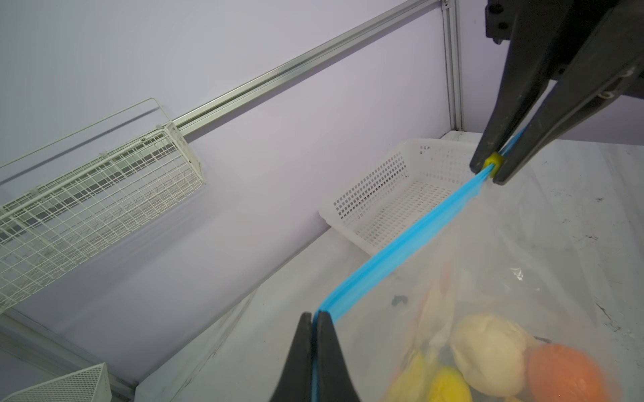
- Taking the spot at (x=113, y=280) as the reference, how far behind it is the spot at (x=383, y=84) in depth (cm)? Round it.
- 18 cm.
- Along the viewing direction, how far away is the spot at (x=325, y=263) (cm)? Round it.
- 56 cm.
- Taking depth into account, what's the distance between the spot at (x=383, y=84) and the spot at (x=161, y=252) (cm)? Round it.
- 67 cm.
- How far is the spot at (x=84, y=305) from me, looking through this camera (cm)? Round it.
- 44 cm.
- Where along the depth axis is the spot at (x=220, y=168), counting from the camera (cm)? Round it.
- 49 cm.
- So how far away from us is the spot at (x=257, y=174) in this picture (cm)? Round it.
- 53 cm.
- 60 cm: is the spot at (x=161, y=252) farther than that from the camera? (yes/no)
- No.
